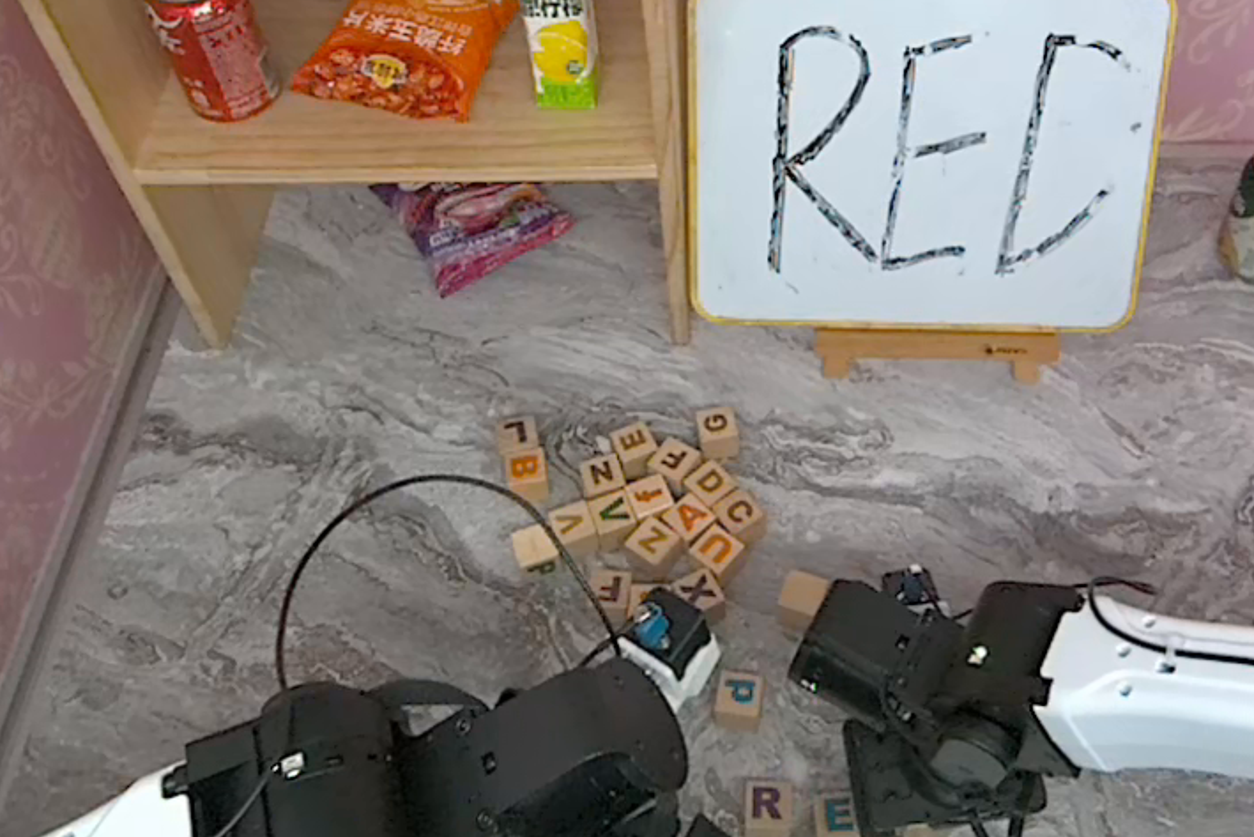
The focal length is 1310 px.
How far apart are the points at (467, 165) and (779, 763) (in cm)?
46.4
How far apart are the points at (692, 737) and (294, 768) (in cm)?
46.7
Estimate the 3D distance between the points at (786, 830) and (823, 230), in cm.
42.5
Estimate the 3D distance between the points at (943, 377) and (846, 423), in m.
0.092
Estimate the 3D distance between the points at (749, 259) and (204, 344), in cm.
46.2
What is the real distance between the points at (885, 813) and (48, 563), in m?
0.693
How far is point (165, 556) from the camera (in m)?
0.976
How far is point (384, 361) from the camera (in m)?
1.088
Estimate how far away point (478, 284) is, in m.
1.131
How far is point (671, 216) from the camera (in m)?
0.967
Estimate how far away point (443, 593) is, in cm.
95.4
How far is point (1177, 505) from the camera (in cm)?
100.1
